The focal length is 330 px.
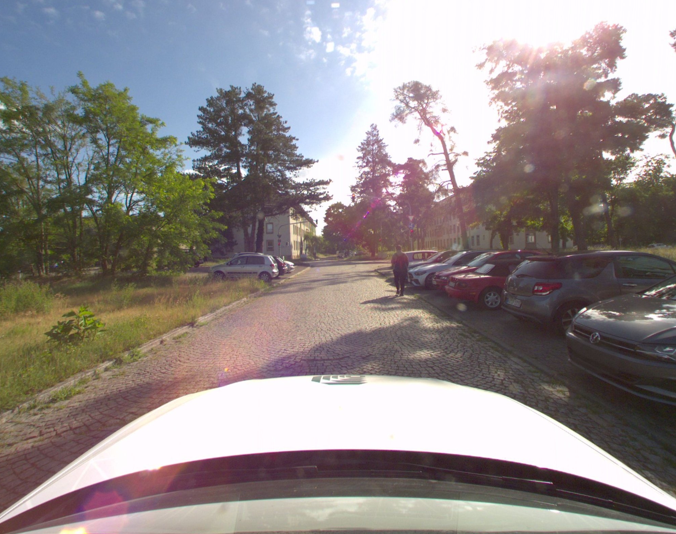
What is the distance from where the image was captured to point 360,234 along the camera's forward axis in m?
59.3

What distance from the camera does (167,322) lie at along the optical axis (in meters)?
7.14

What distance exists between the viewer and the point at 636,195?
77.8 meters

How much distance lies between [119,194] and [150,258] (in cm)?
377

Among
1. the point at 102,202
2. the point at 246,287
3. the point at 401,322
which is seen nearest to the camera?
the point at 401,322

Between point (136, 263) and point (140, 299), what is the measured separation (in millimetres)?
7726

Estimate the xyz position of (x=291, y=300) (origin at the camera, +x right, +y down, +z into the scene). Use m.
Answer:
(-1.52, 1.04, 10.62)

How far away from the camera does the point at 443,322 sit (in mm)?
7307

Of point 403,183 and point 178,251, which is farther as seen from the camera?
point 403,183

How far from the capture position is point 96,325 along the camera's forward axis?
17.5ft

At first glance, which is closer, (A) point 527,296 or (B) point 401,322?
(A) point 527,296

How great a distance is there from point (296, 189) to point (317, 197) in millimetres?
4352

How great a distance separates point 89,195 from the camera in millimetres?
14639

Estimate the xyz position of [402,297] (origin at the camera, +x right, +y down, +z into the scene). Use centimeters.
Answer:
(211, 98, 1090)

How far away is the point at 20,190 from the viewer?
630 inches

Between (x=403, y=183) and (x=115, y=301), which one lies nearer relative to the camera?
(x=115, y=301)

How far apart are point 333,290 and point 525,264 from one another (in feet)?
25.3

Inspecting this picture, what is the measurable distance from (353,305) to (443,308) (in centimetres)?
240

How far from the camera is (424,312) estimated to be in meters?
8.39

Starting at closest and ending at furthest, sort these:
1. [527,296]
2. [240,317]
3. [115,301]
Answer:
[527,296], [240,317], [115,301]

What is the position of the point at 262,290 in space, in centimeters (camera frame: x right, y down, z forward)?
(-325, 98, 1406)

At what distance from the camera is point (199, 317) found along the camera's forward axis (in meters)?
7.76

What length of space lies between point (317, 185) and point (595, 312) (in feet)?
120
